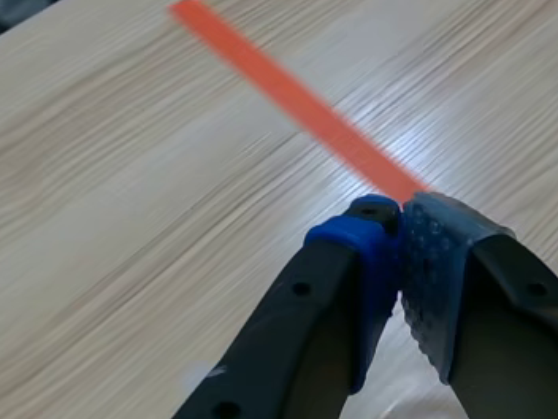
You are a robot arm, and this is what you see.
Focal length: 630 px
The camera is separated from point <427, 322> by 117 millimeters.
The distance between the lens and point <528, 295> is 86 millimeters.
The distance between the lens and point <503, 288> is 88 millimeters.
